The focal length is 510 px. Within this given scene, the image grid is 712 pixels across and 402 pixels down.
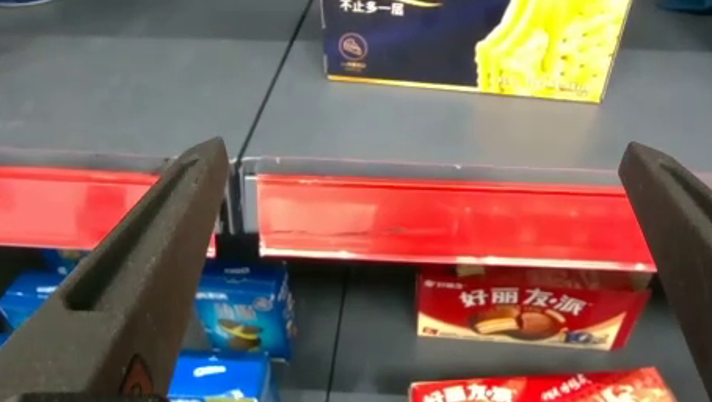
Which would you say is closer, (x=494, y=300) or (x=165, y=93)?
(x=165, y=93)

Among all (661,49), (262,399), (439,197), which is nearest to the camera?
(439,197)

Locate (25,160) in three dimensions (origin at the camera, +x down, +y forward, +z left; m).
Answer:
(-0.021, 0.269, 0.166)

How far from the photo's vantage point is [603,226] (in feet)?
0.809

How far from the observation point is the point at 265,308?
0.572 meters

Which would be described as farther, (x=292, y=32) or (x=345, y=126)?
(x=292, y=32)

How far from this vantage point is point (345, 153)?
263mm

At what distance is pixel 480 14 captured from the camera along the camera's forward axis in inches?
11.72

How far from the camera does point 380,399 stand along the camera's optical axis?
58.5 cm

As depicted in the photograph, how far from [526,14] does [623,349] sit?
49.8 cm

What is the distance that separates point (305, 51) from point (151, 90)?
10.3 centimetres

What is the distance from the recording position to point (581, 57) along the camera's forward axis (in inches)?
11.96

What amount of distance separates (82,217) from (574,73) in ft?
0.955

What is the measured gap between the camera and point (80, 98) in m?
0.311

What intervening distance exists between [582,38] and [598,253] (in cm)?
13.5

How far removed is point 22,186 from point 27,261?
48.2 centimetres

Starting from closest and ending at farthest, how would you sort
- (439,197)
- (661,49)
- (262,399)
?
(439,197), (661,49), (262,399)

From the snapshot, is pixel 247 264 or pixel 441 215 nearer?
pixel 441 215

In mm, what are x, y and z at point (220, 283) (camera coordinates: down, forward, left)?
(87, 564, 143)

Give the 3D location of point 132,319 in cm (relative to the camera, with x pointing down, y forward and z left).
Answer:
(1.7, 7.9, 3.3)

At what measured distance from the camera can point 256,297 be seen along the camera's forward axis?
0.564 m

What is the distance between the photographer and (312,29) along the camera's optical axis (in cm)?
38.4

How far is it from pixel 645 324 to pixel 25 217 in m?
0.672
